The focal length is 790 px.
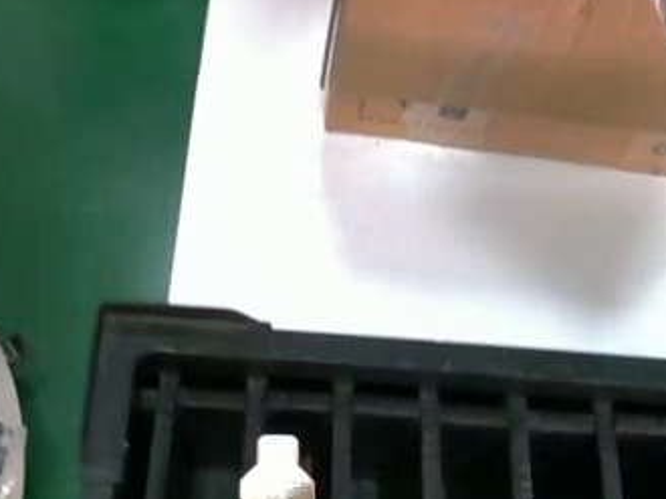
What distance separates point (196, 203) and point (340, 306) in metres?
0.12

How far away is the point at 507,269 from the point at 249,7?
0.938 feet

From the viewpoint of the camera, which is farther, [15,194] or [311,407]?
[15,194]

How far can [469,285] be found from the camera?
0.54 m

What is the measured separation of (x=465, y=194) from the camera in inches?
22.50

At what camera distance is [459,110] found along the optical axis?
549 mm

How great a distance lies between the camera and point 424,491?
1.133 ft

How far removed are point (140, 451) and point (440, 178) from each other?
321 mm

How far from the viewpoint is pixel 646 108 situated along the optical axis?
0.53m

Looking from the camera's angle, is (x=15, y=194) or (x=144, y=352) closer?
(x=144, y=352)

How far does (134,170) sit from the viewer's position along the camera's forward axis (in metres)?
1.38

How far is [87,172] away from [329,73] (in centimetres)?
94.3

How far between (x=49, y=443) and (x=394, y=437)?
89.4cm

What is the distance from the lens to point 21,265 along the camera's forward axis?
4.161 ft

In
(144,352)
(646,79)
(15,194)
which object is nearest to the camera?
(144,352)

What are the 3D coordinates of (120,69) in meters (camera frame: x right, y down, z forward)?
(-0.404, -0.340, 1.488)

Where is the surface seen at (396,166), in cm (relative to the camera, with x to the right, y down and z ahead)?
(4.3, -5.8, 57.6)

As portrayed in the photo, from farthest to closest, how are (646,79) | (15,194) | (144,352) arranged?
(15,194), (646,79), (144,352)

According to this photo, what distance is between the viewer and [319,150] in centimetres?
57.6

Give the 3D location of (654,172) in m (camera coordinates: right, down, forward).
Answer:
(0.223, -0.053, 0.590)

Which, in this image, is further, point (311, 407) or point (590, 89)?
point (590, 89)

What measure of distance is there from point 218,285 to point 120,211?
879mm

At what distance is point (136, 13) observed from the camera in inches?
61.39
